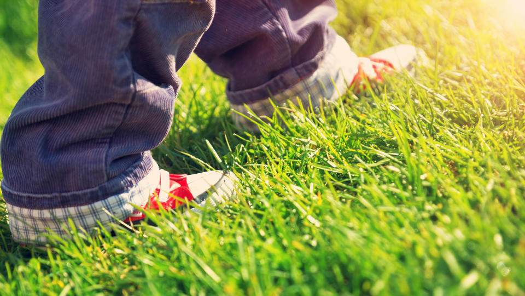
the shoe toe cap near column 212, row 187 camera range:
20 in
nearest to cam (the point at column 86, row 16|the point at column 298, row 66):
the point at column 86, row 16
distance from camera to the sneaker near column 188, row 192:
22 in
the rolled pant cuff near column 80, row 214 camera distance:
20 in
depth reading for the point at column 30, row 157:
20 in
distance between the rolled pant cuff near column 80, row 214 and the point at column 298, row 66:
11 in
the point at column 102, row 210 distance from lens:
21 in
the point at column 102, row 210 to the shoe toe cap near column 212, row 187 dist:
4 in
